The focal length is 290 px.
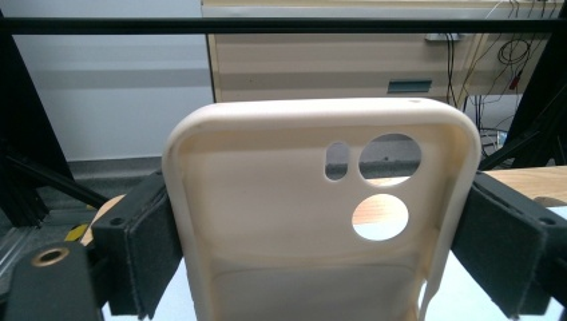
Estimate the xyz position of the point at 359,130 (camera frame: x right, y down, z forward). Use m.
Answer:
(0.018, -0.007, 0.071)

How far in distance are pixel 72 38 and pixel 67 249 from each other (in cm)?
134.2

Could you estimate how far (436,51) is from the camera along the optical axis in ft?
4.25

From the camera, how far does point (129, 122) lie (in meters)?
1.28

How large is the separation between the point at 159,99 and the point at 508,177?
1225 millimetres

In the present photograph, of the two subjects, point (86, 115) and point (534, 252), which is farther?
point (86, 115)

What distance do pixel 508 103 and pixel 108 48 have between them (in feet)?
6.25

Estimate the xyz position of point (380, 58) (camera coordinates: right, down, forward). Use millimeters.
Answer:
(429, -455, 1290)

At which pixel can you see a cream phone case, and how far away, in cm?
(321, 214), 8.1 cm

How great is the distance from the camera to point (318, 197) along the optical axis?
0.259 ft

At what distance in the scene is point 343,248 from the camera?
0.281 feet

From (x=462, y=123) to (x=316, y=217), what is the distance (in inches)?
1.70

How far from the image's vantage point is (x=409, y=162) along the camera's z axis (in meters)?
1.56

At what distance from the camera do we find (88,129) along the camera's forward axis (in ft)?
4.19

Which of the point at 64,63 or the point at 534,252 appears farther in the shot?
the point at 64,63

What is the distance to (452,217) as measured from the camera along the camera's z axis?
80 millimetres

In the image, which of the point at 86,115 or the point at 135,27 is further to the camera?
the point at 86,115

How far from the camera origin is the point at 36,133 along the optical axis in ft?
3.35
